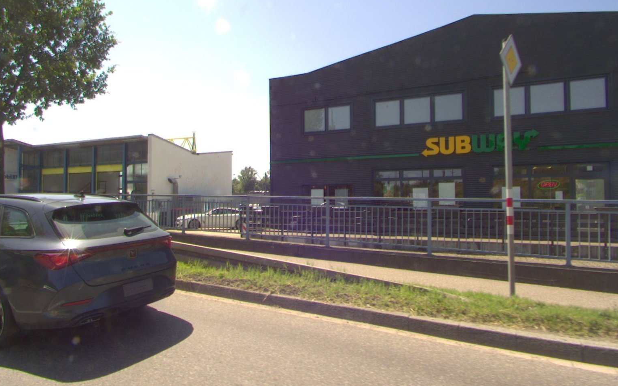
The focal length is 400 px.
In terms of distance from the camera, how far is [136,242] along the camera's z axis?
3.86 metres

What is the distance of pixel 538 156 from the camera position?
49.2 ft

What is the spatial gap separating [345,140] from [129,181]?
59.0 ft

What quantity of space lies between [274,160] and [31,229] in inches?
611

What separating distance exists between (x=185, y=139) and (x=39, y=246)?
30.2 meters

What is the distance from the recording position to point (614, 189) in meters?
14.2

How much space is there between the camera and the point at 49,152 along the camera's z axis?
102 ft

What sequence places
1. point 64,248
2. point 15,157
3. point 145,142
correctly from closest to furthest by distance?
1. point 64,248
2. point 145,142
3. point 15,157

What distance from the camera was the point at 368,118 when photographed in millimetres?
17269

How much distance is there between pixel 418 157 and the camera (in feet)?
54.2

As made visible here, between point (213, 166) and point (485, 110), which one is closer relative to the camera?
point (485, 110)

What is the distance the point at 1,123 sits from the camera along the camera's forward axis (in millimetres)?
10219

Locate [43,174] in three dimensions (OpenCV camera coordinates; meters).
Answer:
(-21.95, -1.50, 31.23)

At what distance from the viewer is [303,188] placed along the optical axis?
18383 millimetres

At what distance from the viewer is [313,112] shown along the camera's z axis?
18318 millimetres

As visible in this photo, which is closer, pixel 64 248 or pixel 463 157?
pixel 64 248

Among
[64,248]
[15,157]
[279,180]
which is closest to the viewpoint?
[64,248]

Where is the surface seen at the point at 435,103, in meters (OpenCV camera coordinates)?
(5.05, -3.46, 16.37)

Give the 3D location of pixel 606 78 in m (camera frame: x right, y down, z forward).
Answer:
(10.18, -3.80, 14.39)

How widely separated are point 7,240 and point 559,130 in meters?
16.4

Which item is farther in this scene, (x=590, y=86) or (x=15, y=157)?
(x=15, y=157)

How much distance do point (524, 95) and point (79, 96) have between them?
1525 centimetres

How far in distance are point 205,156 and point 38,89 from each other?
22.7m
